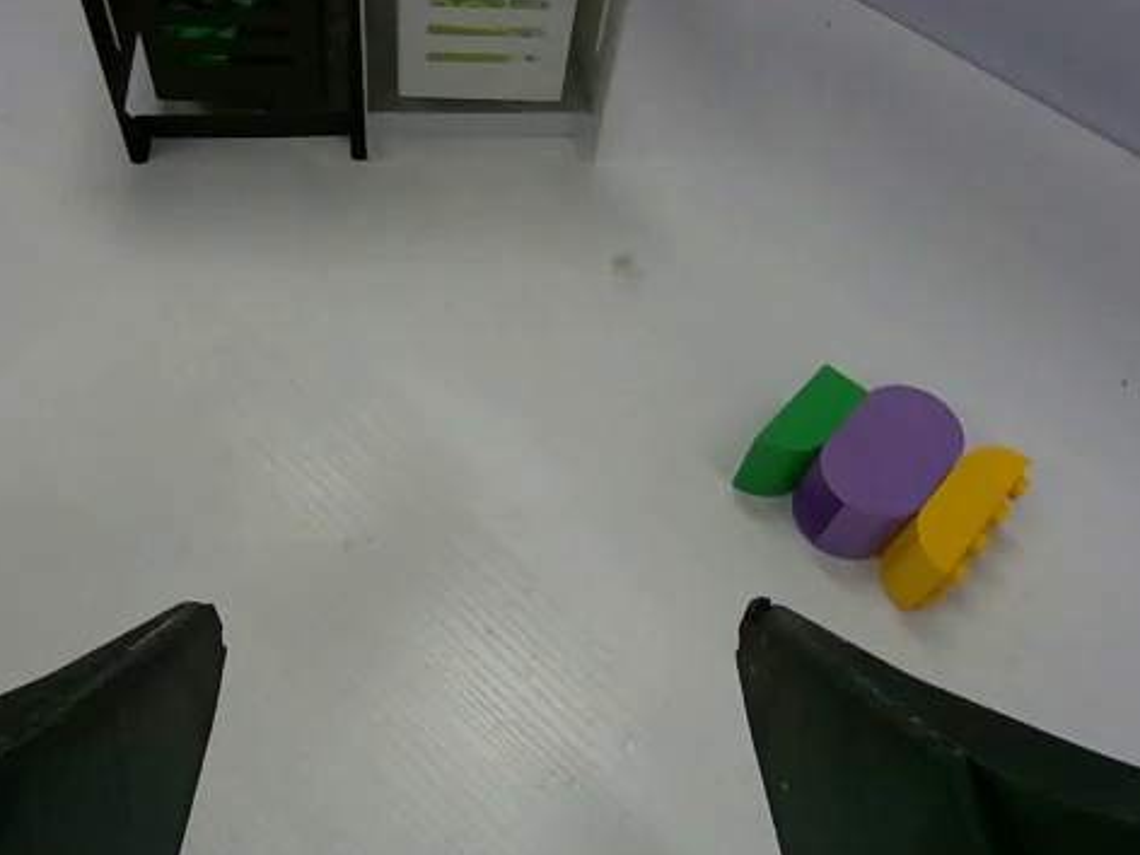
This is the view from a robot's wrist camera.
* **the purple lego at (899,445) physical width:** 0.04 metres.
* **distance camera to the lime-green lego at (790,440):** 0.33 metres.
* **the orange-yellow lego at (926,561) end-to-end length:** 0.07 metres.
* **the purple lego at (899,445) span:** 0.07 metres.
